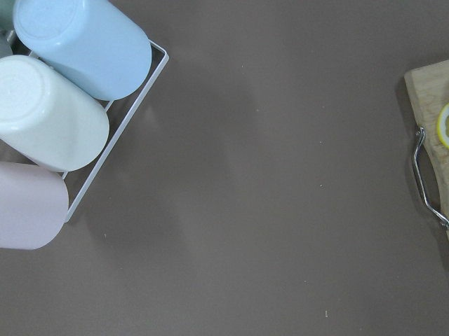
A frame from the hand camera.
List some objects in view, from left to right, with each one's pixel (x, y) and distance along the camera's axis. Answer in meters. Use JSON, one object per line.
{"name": "white cup", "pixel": [34, 199], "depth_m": 0.255}
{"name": "white cup", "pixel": [45, 116], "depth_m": 0.220}
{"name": "light blue cup", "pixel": [93, 44], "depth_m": 0.224}
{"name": "white wire rack", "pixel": [159, 63], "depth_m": 0.364}
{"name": "wooden cutting board", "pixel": [427, 86], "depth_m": 0.346}

